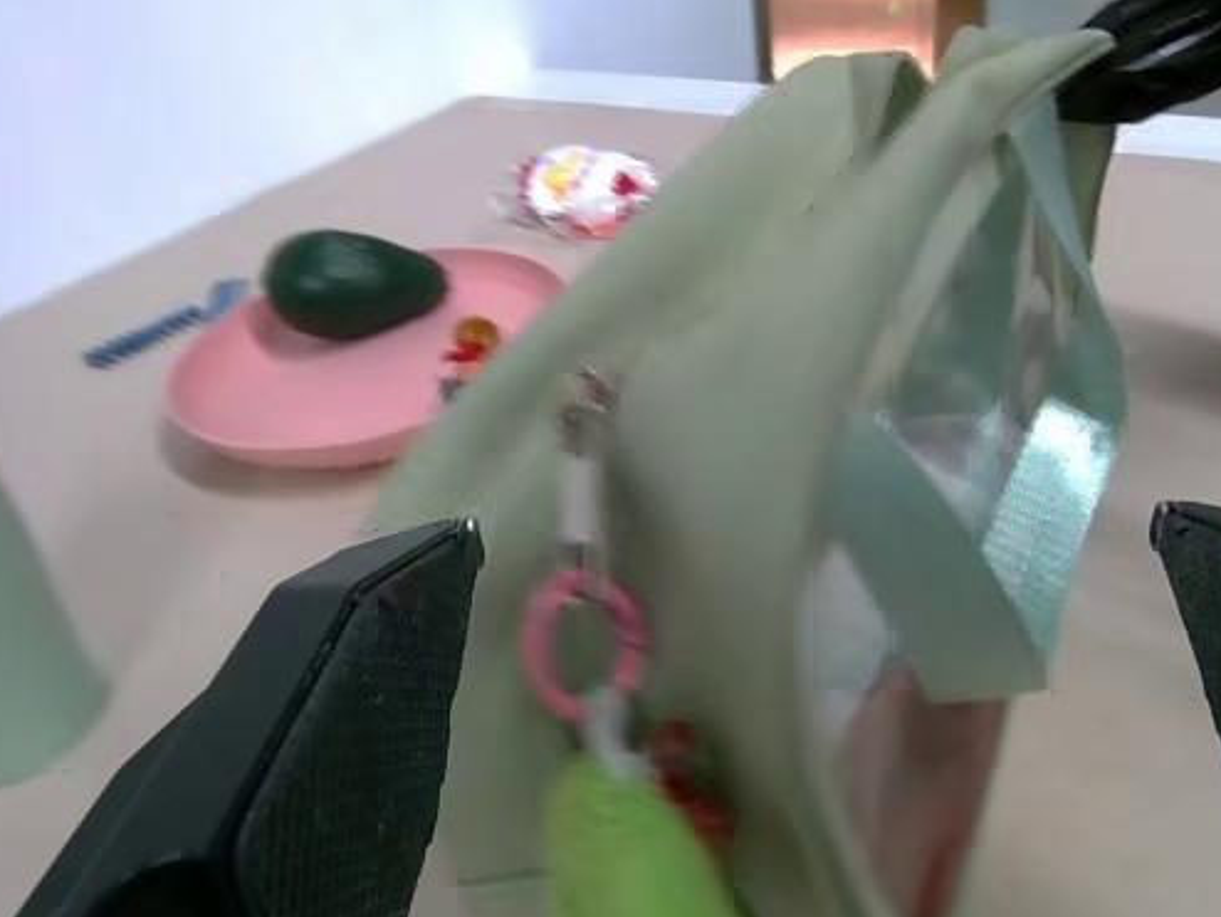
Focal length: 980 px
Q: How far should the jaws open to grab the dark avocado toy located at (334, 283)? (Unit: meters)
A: approximately 0.054 m
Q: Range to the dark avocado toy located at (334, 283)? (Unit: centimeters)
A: approximately 47.8 cm
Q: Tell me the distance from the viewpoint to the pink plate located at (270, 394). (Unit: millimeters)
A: approximately 474 mm
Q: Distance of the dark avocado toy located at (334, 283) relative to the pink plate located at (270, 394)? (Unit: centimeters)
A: approximately 6.3 cm
